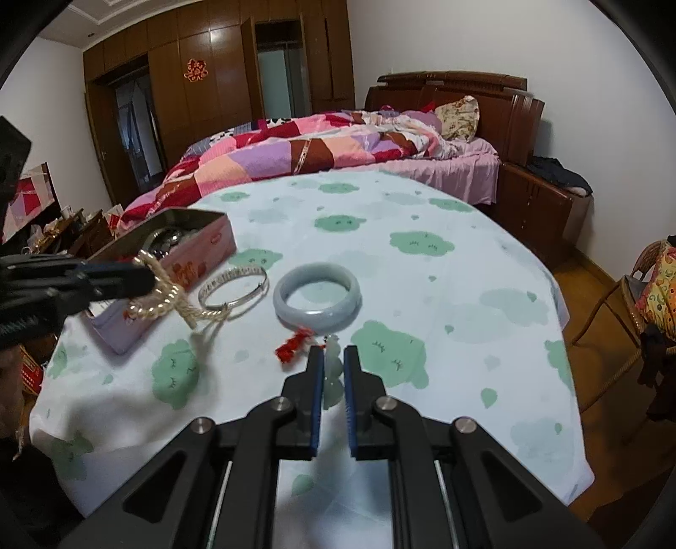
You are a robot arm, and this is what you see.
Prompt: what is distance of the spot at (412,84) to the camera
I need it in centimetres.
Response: 177 cm, roughly.

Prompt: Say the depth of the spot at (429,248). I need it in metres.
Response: 0.26 m.

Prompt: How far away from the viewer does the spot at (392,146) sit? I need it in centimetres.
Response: Roughly 111 cm from the viewpoint.

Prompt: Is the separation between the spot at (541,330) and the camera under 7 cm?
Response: Nope.

